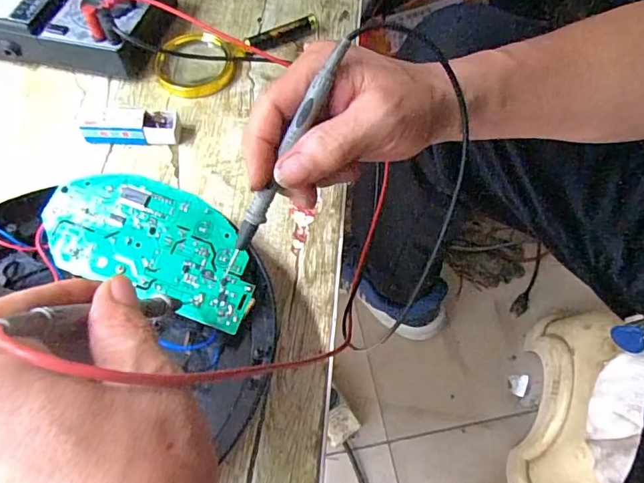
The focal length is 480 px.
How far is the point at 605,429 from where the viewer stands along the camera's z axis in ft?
1.654

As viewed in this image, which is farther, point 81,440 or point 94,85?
point 94,85

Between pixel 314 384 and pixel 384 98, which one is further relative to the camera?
pixel 314 384

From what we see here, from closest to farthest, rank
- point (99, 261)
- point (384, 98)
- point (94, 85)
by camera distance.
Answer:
point (384, 98) → point (99, 261) → point (94, 85)

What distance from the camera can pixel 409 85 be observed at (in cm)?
27.0

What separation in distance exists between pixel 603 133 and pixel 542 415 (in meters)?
0.462

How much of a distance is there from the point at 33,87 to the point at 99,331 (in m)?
0.335

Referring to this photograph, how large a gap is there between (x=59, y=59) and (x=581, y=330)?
2.295 feet

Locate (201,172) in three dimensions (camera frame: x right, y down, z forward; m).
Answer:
(-0.095, -0.055, 0.382)

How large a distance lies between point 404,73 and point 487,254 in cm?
66.4

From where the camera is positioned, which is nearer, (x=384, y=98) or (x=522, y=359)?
(x=384, y=98)

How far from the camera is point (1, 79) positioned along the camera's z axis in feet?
1.375

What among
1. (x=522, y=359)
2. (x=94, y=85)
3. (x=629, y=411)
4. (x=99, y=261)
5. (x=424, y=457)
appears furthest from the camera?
(x=522, y=359)

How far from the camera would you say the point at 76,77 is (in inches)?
16.82

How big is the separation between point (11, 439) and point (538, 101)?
33.5cm

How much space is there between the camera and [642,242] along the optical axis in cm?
42.7

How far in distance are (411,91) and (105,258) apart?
212 mm

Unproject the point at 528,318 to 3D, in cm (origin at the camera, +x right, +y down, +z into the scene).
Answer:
(35.4, 13.3, 83.2)

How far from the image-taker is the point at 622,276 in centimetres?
43.7

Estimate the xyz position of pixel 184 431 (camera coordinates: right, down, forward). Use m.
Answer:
(-0.041, 0.057, 0.147)

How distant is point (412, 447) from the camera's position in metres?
0.733

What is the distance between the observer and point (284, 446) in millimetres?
293

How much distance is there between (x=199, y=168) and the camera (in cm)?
38.4
